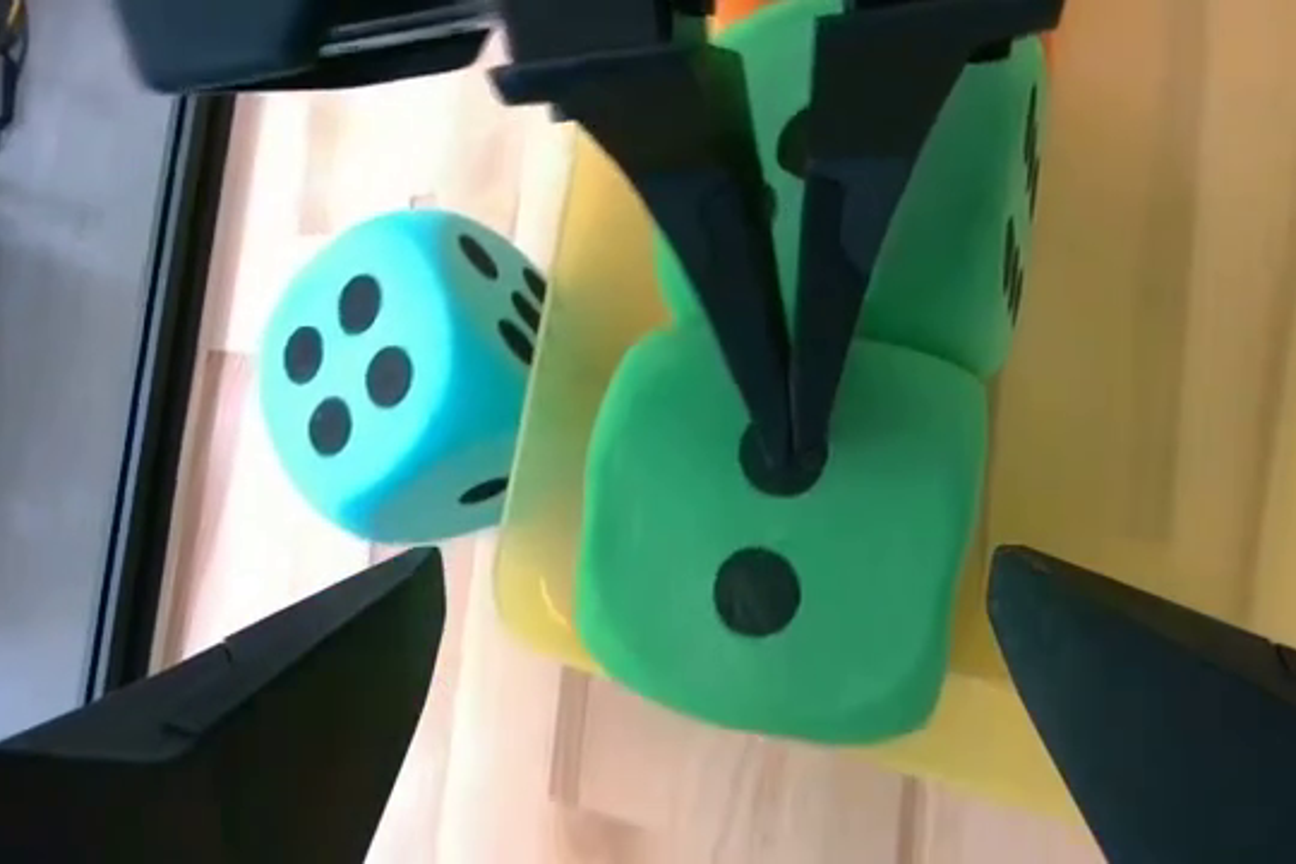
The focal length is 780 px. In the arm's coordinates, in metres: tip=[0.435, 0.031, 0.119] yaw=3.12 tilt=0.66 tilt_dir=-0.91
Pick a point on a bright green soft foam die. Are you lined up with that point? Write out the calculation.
Bright green soft foam die: pixel (764, 601)
Where the gripper would land if it went straight down: (800, 569)
Error right in the image ≈ -0.008 m
Error up in the image ≈ -0.005 m
Image right, in the arm's axes = (cos(yaw), sin(yaw)) = (cos(3.12), sin(3.12)) = (-1.000, 0.022)
Image up, in the arm's axes = (-sin(yaw), cos(yaw)) = (-0.022, -1.000)
Move = error right × image right + error up × image up = -0.008 × (-1.000, 0.022) + (-0.005) × (-0.022, -1.000) = (0.008, 0.005) m
Target = tip + move = (0.435, 0.031) + (0.008, 0.005) = (0.443, 0.036) m
Distance to move = √(0.008² + 0.005²) = 0.009 m
Lined up (within 0.02 m)? 0.009 < 0.02, so yes
